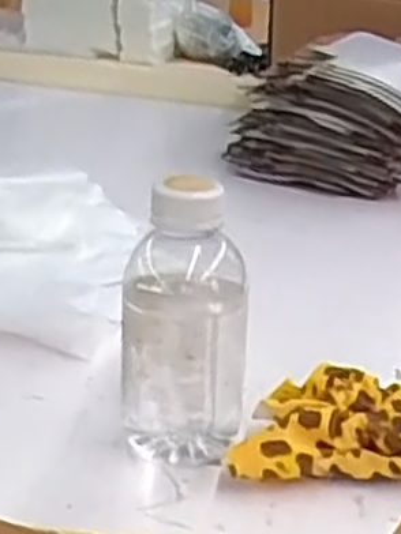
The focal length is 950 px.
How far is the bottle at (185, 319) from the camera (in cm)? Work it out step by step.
Endpoints: (185, 173), (185, 464)
Real size ≈ 16.2 cm
Size in pixels = 464 - 173 = 291 px
Distance = focal length * real size / size in pixels = 950 * 16.2 / 291 = 52.9 cm
